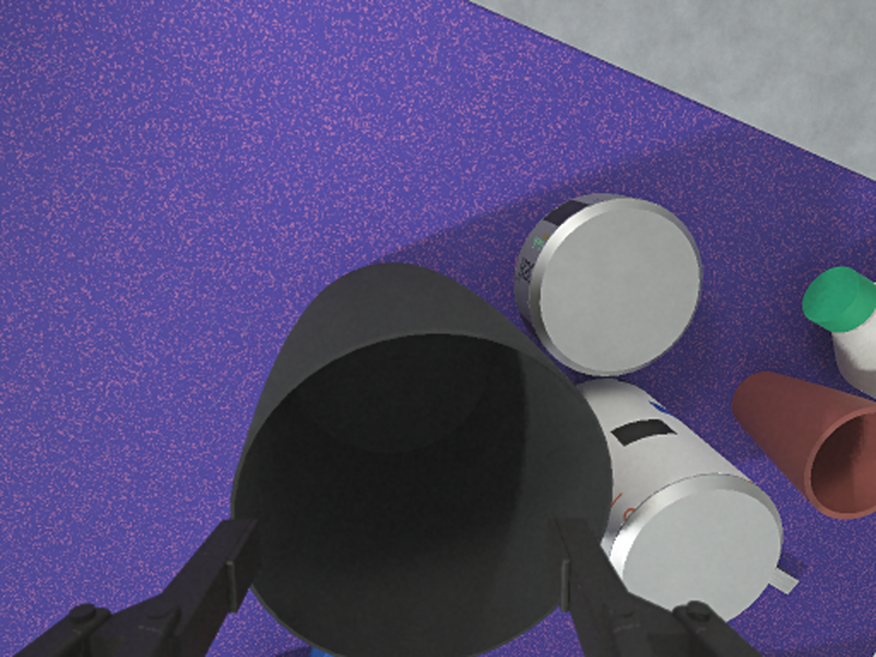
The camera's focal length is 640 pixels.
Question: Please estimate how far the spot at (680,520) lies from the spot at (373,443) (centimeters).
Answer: 15

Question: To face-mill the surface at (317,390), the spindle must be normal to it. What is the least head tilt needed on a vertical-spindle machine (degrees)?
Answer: 0

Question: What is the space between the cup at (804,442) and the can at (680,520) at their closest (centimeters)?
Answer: 3

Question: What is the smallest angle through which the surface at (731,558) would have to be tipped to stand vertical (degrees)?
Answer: 90

